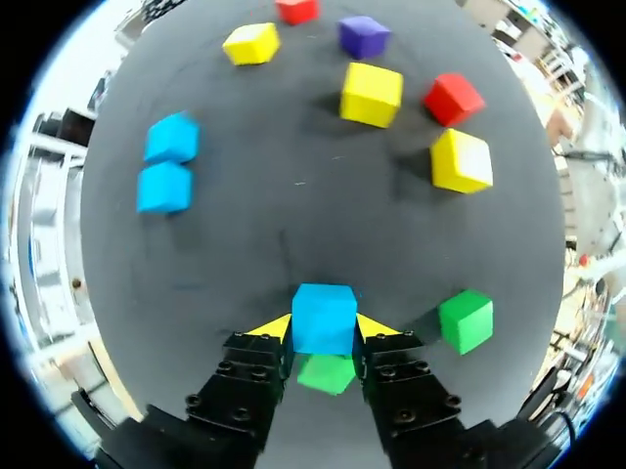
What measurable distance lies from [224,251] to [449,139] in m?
0.162

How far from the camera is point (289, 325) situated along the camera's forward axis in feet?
0.309

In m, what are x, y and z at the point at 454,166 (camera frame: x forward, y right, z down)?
(0.094, 0.074, -0.041)

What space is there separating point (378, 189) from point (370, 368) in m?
0.101

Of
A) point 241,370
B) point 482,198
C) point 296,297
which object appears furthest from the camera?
point 482,198

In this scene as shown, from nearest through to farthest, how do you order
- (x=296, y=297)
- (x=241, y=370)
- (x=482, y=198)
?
(x=241, y=370)
(x=296, y=297)
(x=482, y=198)

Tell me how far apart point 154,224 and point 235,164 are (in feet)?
0.302

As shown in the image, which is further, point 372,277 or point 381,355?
point 372,277

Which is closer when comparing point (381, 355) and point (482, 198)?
point (381, 355)

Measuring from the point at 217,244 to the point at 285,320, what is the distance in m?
0.074

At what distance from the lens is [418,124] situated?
12.1 cm

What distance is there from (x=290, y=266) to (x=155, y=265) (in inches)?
4.88

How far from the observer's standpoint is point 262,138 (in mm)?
126

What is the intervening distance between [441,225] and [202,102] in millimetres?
215

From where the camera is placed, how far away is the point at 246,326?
13.0 cm

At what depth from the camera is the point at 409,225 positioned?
124 mm

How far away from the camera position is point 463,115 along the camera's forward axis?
0.331 feet

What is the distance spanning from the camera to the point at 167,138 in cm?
9.9

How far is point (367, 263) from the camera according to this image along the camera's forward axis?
0.412 feet

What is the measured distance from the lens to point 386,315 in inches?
4.96

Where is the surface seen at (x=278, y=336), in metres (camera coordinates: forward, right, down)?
(0.081, -0.019, 0.043)

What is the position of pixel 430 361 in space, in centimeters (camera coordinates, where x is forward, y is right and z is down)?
(12.6, 8.6, 9.7)

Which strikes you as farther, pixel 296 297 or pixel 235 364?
pixel 296 297
